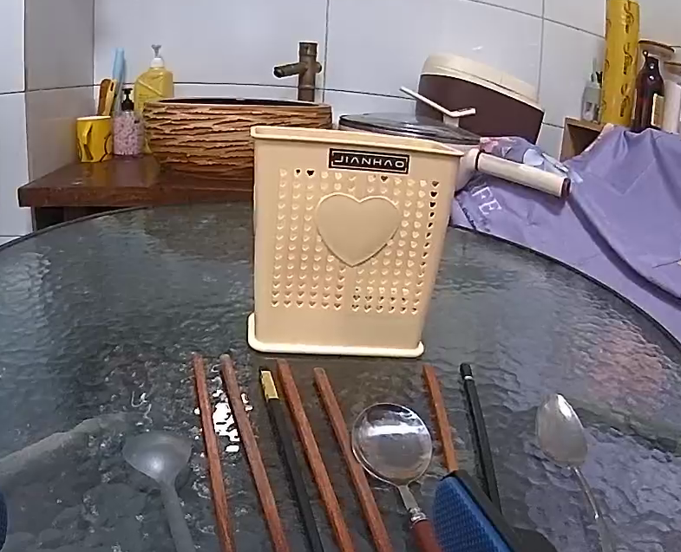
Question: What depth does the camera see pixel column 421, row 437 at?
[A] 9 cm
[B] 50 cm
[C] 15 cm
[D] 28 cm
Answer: [D] 28 cm

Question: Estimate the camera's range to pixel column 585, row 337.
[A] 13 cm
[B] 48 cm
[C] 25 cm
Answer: [B] 48 cm

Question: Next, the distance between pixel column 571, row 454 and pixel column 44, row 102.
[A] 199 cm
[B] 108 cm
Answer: [B] 108 cm

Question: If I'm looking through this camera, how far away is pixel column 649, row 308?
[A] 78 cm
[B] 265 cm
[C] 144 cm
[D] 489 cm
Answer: [A] 78 cm

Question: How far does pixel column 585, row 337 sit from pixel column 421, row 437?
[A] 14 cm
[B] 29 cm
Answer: [B] 29 cm

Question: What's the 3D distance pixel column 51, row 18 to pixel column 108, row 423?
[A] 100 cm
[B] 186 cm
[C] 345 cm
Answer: [A] 100 cm

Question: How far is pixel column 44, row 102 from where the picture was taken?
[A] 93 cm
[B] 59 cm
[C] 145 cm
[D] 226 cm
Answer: [A] 93 cm

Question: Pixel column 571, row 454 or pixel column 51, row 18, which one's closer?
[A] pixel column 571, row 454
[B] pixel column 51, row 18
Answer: [A] pixel column 571, row 454

